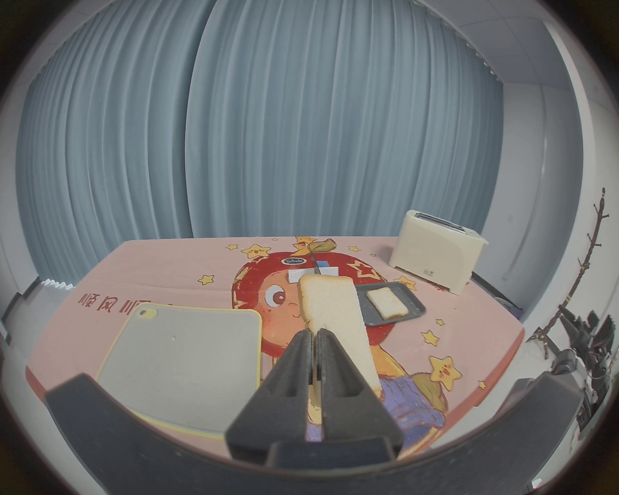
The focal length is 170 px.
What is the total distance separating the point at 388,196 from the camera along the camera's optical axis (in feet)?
3.909

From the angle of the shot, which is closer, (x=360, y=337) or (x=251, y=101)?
(x=360, y=337)

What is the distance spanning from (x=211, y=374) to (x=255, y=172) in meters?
0.970

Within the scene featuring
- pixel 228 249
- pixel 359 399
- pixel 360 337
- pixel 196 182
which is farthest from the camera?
pixel 196 182

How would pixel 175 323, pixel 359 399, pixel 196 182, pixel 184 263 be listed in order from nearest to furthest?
pixel 359 399
pixel 175 323
pixel 184 263
pixel 196 182

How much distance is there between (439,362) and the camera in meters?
0.202

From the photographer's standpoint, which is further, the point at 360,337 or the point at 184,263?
the point at 184,263

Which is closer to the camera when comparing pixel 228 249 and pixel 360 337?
pixel 360 337

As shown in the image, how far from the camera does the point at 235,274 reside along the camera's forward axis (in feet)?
1.228

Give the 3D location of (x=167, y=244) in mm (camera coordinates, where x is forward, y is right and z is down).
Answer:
(460, -470, -12)

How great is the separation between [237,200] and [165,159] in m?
0.511

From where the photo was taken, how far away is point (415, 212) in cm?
45.8

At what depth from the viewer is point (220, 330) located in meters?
0.237

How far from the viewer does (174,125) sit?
0.634m

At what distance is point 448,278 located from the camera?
1.196 ft

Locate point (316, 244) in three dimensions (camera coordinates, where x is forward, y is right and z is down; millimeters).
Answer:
(565, 24, -13)

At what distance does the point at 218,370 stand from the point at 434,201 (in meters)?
1.797

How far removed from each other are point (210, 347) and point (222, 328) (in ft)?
0.126

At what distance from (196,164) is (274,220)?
1.904 feet

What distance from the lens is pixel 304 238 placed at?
0.597 m

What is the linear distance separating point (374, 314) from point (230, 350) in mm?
250

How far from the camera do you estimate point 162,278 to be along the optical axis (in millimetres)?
319

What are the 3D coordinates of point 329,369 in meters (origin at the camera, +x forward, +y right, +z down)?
(0.059, 0.008, 0.049)
